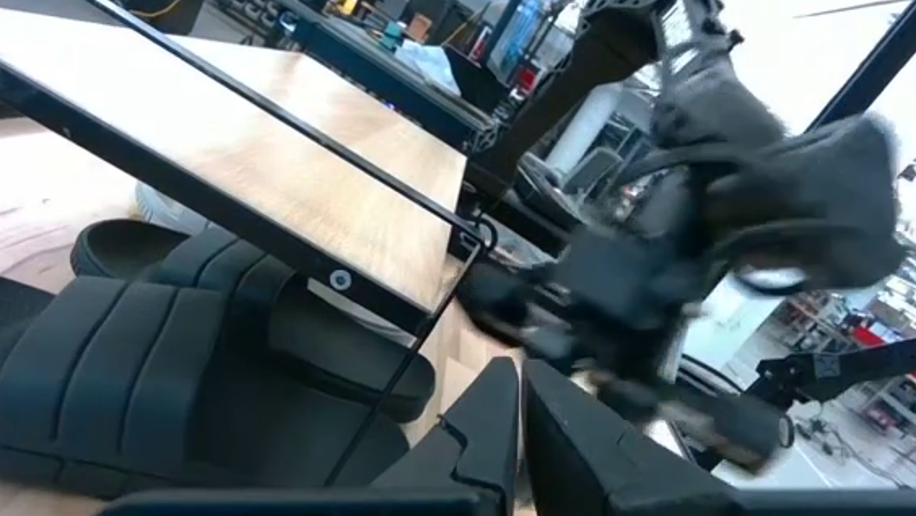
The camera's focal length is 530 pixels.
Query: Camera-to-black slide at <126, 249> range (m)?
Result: 0.28 m
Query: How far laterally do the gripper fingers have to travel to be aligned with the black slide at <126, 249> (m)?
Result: Left 0.19 m
